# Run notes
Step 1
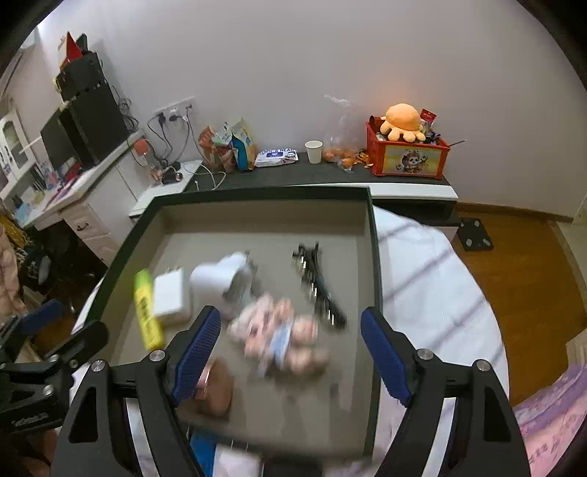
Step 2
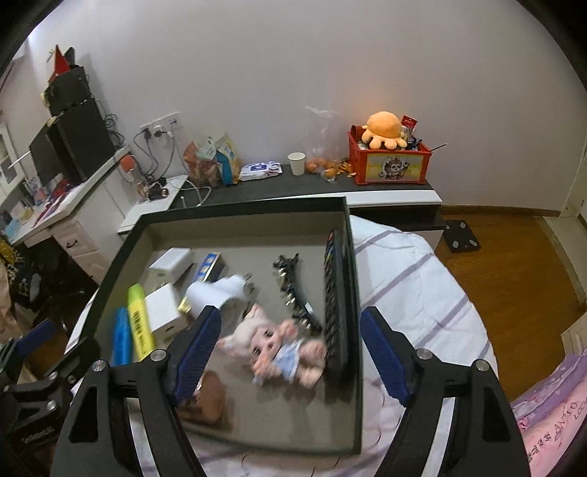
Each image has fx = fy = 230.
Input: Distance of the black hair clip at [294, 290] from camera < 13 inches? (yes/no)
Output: yes
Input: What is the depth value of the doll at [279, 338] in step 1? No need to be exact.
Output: around 6 inches
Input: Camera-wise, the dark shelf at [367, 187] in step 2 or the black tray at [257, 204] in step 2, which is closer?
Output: the black tray
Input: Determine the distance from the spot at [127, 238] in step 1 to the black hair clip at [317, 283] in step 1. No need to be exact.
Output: around 9 inches
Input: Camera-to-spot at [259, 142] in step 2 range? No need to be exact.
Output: around 38 inches
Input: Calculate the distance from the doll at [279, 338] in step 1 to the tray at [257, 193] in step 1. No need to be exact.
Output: around 6 inches
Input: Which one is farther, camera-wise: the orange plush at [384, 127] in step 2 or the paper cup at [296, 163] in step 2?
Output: the paper cup
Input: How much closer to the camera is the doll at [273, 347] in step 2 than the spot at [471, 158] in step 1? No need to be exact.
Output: 28 inches
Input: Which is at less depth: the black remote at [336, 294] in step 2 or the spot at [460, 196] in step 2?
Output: the black remote at [336, 294] in step 2
